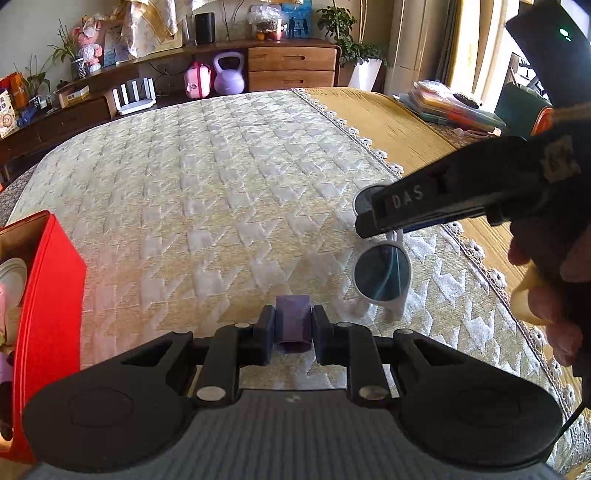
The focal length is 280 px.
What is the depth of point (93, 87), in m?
1.141
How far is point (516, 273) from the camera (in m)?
0.204
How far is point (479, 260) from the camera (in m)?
0.213
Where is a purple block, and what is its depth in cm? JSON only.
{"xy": [292, 309], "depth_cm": 13.1}
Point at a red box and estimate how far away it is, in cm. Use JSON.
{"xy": [60, 302], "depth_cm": 13.7}
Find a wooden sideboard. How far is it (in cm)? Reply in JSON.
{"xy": [284, 64], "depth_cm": 127.4}
